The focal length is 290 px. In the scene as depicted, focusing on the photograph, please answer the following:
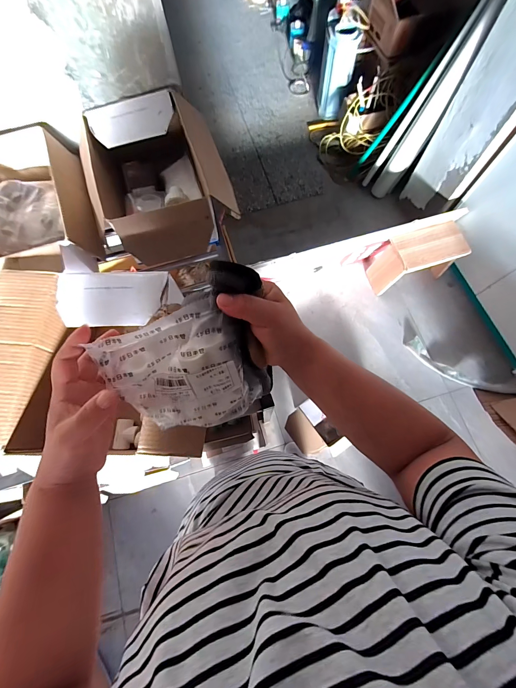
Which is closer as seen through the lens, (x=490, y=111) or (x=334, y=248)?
(x=490, y=111)

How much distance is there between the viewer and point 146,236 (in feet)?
1.879

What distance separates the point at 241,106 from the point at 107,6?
1877mm

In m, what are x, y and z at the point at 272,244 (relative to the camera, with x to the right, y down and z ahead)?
(0.084, -0.562, 1.643)

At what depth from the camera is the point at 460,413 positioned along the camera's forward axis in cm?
137.8

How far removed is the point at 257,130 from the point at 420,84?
1036mm

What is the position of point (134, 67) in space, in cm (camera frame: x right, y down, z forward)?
(-25.7, -57.3, 60.1)

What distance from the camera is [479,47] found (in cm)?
102.0

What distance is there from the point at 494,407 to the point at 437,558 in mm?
1436

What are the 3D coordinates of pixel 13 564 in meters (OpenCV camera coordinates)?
(-0.210, 0.190, 0.249)

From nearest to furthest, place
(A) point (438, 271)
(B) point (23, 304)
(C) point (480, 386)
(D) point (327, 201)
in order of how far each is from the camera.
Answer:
(B) point (23, 304) → (C) point (480, 386) → (A) point (438, 271) → (D) point (327, 201)

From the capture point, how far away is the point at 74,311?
0.491 metres

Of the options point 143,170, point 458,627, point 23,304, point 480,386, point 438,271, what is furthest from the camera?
point 438,271

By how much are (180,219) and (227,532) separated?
0.529 m

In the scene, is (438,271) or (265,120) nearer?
(438,271)

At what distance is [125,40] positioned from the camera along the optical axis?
0.563 metres

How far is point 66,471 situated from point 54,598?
0.366 ft

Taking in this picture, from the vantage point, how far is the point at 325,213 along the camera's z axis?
173.7 cm

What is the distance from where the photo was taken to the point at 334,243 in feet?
4.837

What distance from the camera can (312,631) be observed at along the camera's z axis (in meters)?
0.171

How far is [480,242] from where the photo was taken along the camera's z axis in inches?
52.94

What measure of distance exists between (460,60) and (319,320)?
1118 mm

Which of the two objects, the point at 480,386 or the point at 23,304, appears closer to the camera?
the point at 23,304
